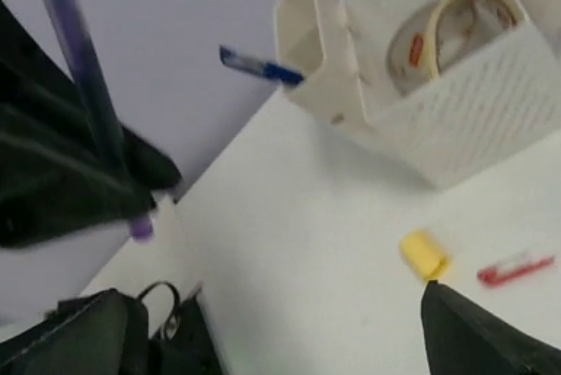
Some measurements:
How far apart sideways are the gripper tips and the tape roll at (x=453, y=26), and in what direction?
Answer:
The left-right offset of the tape roll at (x=453, y=26) with respect to the end effector is 13.8 cm right.
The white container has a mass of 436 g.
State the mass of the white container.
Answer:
436 g
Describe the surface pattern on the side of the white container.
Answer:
Rows of small dots or holes
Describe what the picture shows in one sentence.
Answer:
A robot or hand-held gripper's view of a white surface with a white organizer holding tape and a blue pen, a small yellow object and a red item nearby, and a dark gripper holding a purple stick-like object.
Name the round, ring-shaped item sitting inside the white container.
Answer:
A roll of tape
